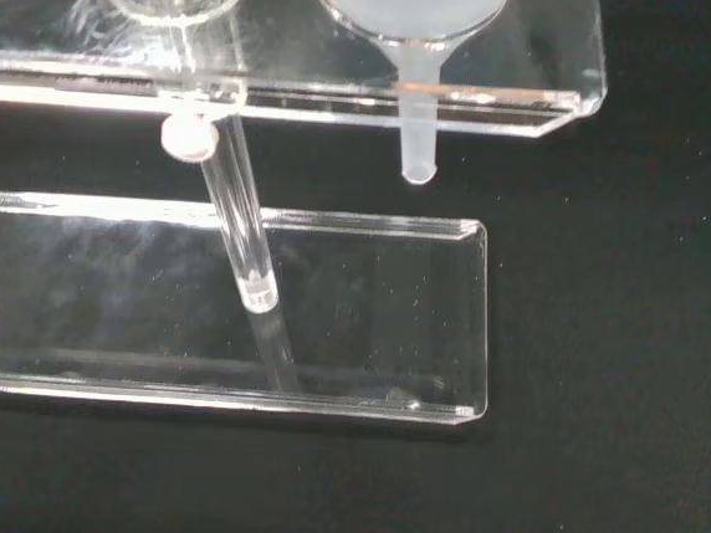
Seen from the camera, the spot at (323, 204) lies further off than the spot at (206, 50) by about 0.20 metres.
Seen from the camera, the spot at (487, 195) lies further off than the spot at (83, 528) by about 0.08 metres.
The camera sees the spot at (288, 333) at a depth of 0.33 metres.
The estimated depth of the spot at (615, 485) from the camera is 0.30 metres.
The estimated distance from the spot at (296, 452) to the spot at (487, 195) is 0.16 metres.
